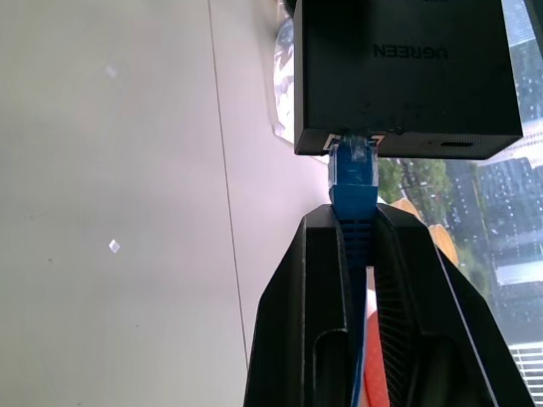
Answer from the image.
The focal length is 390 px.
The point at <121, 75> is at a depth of 23.1 cm.
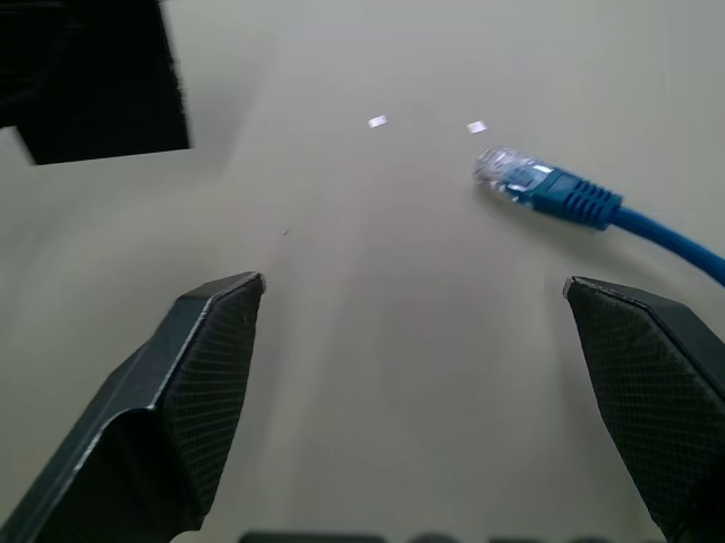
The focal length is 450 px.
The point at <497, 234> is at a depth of 12.0 cm.
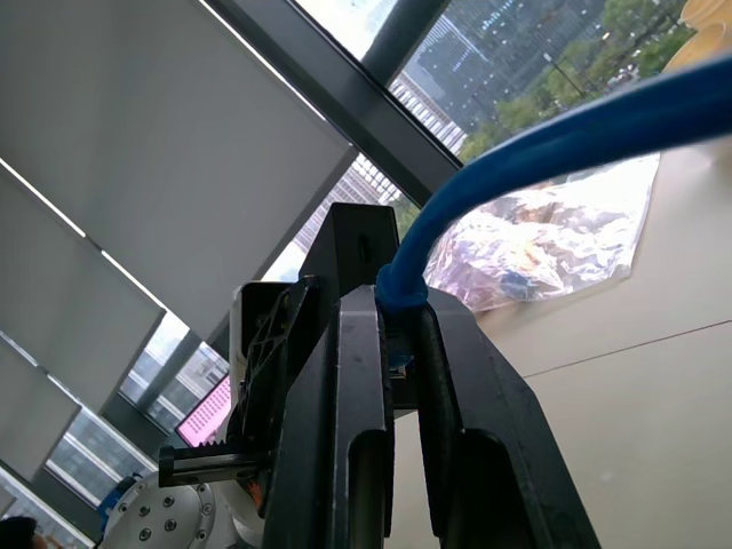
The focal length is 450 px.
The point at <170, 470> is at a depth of 14.7 cm.
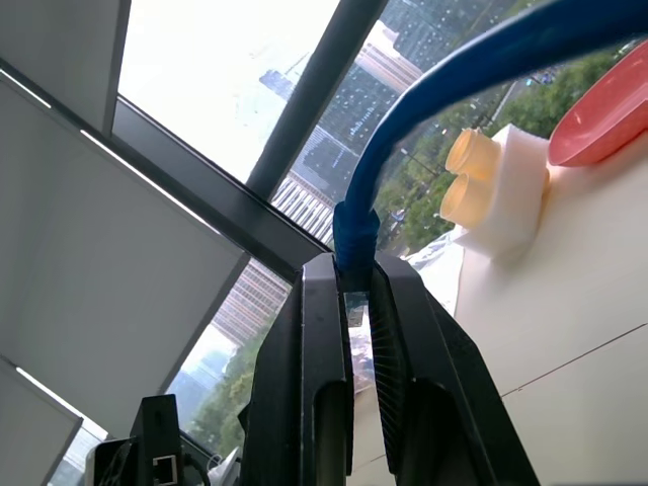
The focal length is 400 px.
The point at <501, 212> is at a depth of 45.0 cm.
